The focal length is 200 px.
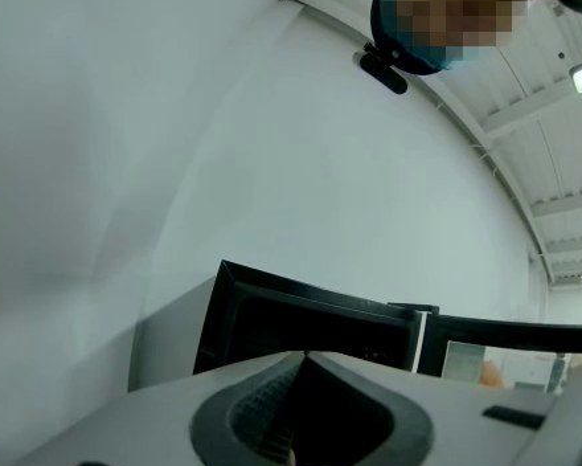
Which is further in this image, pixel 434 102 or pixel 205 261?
pixel 434 102

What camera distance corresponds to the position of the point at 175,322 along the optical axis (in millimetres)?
481

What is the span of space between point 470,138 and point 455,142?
0.470 m

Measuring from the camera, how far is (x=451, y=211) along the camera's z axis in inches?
43.37

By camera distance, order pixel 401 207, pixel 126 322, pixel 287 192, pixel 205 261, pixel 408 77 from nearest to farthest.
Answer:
1. pixel 126 322
2. pixel 205 261
3. pixel 287 192
4. pixel 401 207
5. pixel 408 77

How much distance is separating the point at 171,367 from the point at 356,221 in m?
0.807

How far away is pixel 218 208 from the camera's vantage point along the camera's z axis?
58.7cm

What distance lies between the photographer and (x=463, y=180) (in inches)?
50.26

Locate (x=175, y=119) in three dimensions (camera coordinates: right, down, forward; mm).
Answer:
(-360, -357, 540)

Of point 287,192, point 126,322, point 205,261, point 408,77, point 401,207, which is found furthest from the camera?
point 408,77

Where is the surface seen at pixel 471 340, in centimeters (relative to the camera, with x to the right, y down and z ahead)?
(30.4, 17.7, 23.4)

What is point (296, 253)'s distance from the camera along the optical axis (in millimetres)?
659

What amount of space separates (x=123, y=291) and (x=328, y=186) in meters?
0.738

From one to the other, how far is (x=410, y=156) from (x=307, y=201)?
0.776 metres

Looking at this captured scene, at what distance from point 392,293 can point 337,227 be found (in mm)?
390

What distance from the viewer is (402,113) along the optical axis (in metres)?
1.094

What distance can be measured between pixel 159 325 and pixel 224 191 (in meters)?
0.433

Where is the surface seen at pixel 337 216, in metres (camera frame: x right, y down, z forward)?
(0.178, -0.064, 0.747)

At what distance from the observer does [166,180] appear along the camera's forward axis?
1.644 ft

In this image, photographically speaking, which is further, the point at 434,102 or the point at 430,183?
the point at 434,102

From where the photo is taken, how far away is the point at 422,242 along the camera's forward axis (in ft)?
3.009

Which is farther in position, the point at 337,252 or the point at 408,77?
the point at 408,77

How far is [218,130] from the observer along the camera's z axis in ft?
2.065
